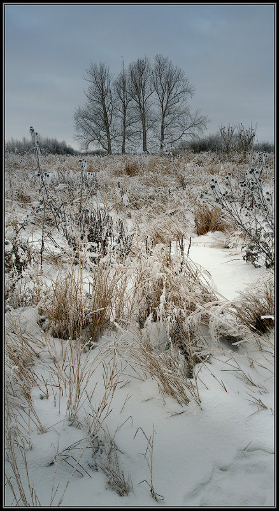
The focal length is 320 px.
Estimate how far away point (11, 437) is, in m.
1.459
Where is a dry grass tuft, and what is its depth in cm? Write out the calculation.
Position in the image: (257, 308)
Edges: (251, 331), (268, 280)
Size in the image = √((268 - 251)² + (331 - 280)²) = 54 px
True size ≈ 33.3 cm
Depth = focal length × true size / size in the image = 320 × 33.3 / 54 = 197.3 cm
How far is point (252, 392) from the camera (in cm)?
166.9
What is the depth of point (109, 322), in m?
2.164
